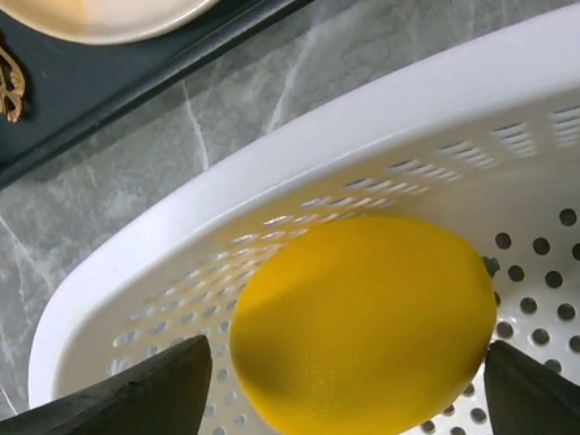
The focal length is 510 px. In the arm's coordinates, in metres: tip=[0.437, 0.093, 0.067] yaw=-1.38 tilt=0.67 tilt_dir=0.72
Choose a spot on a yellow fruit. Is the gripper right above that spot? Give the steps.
Yellow fruit: pixel (365, 323)
Spot straight below the gripper: (343, 352)
Offset right in the image ≈ 0.012 m
Offset up in the image ≈ 0.015 m
Image right, in the arm's axes = (cos(yaw), sin(yaw)) = (cos(-1.38), sin(-1.38)) = (0.190, -0.982)
Image up, in the arm's axes = (-sin(yaw), cos(yaw)) = (0.982, 0.190)
Move = offset right × image right + offset up × image up = 0.012 × (0.190, -0.982) + 0.015 × (0.982, 0.190) = (0.017, -0.009) m
Goal = tip + move = (0.437, 0.093) + (0.017, -0.009) = (0.454, 0.084) m
Distance to move = √(0.017² + (-0.009)²) = 0.019 m
Lined up (within 0.02 m)? 0.019 < 0.02, so yes
